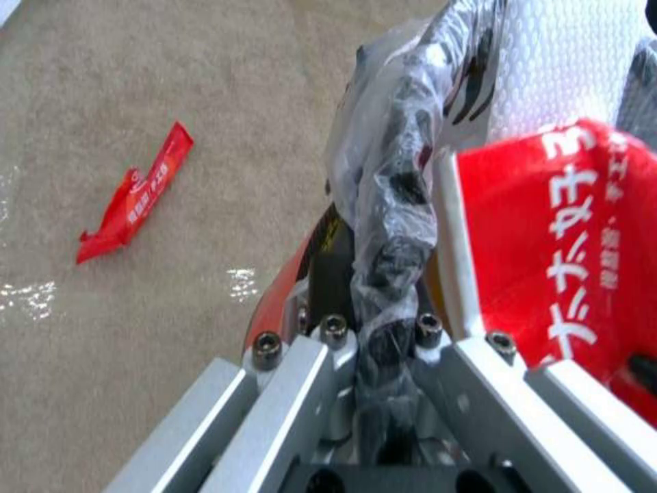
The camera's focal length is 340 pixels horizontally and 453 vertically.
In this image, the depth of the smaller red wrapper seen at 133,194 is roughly 47.9 centimetres.
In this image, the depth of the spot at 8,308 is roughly 40.6 centimetres.
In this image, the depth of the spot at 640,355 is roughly 12.2 centimetres.
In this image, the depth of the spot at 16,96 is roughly 49.8 centimetres.
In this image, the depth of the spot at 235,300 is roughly 53.1 centimetres.
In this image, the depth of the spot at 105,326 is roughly 44.3 centimetres.
